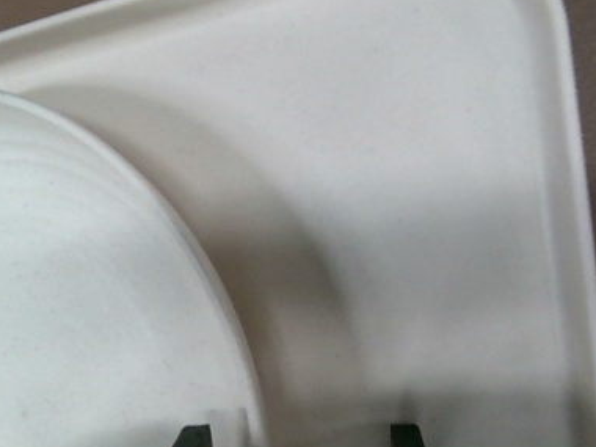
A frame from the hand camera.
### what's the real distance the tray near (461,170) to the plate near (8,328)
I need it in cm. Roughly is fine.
15 centimetres

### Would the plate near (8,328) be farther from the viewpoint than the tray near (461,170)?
yes

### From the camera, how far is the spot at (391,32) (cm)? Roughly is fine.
15 centimetres

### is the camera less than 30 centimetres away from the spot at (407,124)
yes

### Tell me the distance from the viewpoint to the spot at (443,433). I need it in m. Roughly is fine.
0.15 metres

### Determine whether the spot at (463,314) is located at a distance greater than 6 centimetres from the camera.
yes

